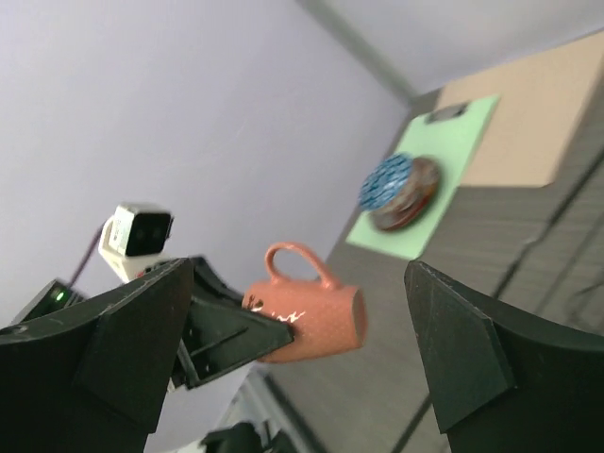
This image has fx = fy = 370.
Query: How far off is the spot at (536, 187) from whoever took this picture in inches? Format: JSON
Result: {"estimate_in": 18.1}
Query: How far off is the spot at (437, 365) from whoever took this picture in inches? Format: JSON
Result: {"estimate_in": 4.5}
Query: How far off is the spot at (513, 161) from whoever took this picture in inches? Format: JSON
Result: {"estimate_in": 19.9}
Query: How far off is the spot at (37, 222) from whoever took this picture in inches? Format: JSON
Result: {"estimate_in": 24.6}
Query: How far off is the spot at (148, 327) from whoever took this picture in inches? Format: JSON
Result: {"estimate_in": 4.3}
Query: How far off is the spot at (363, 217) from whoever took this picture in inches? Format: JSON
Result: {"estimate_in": 29.7}
